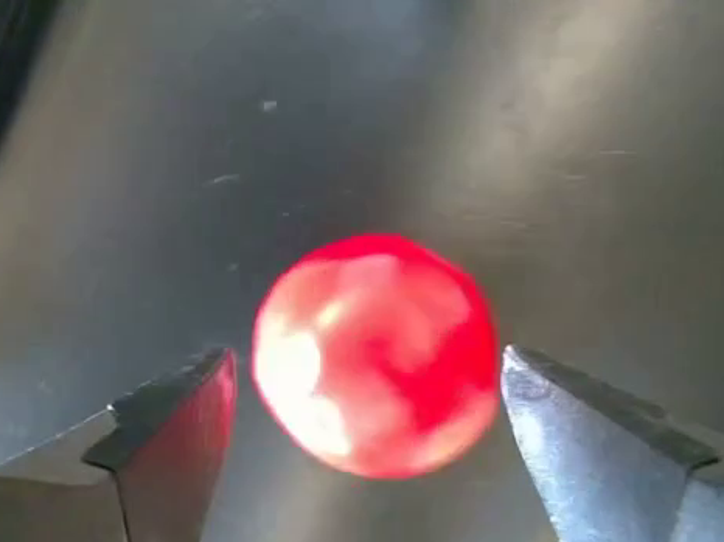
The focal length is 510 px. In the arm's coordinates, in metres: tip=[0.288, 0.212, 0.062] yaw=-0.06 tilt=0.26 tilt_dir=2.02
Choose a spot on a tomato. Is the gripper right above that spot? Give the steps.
Tomato: pixel (372, 353)
Where the gripper would land: (376, 364)
Error right in the image ≈ -0.001 m
Error up in the image ≈ 0.003 m
Image right, in the arm's axes = (cos(yaw), sin(yaw)) = (cos(-0.06), sin(-0.06)) = (0.998, -0.060)
Image up, in the arm's axes = (-sin(yaw), cos(yaw)) = (0.060, 0.998)
Move = error right * image right + error up * image up = -0.001 * (0.998, -0.060) + 0.003 * (0.060, 0.998) = (-0.001, 0.003) m
New position = tip + move = (0.288, 0.212) + (-0.001, 0.003) = (0.287, 0.215) m
Length of the move = sqrt((-0.001)^2 + 0.003^2) = 0.003 m
Lined up (within 0.02 m)? 0.003 < 0.02, so yes
